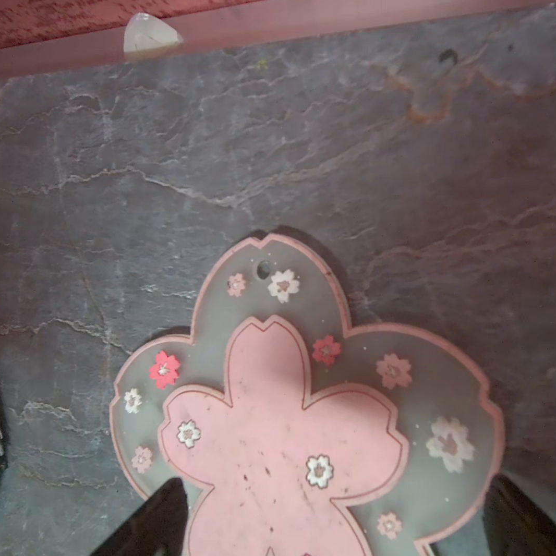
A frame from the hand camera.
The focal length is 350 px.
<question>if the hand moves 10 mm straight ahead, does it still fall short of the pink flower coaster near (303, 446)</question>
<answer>Yes.</answer>
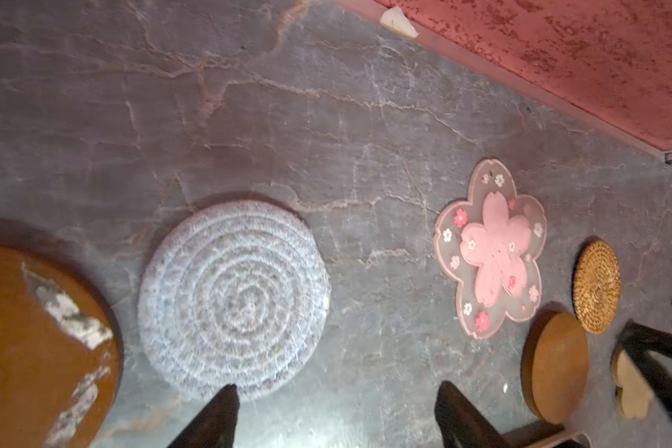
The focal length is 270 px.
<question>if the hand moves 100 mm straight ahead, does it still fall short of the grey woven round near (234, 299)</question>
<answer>No.</answer>
